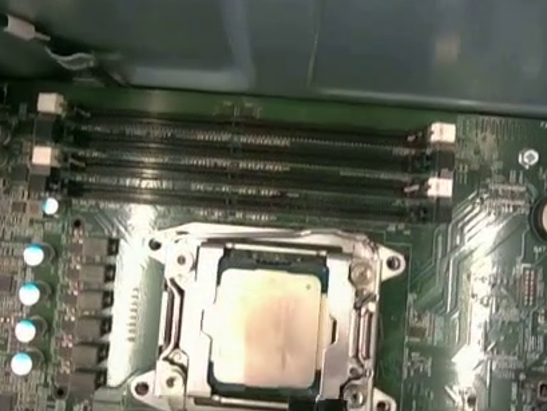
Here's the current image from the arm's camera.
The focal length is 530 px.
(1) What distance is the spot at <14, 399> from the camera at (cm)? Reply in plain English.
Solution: Roughly 20.4 centimeters.
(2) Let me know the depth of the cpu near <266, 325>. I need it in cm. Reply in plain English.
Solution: It's roughly 19.9 centimeters from the lens.
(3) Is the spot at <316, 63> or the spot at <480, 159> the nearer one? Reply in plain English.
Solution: Pretty sure it's the spot at <316, 63>.
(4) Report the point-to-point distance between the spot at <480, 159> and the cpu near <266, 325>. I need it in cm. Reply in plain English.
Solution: That's roughly 10.8 centimeters.
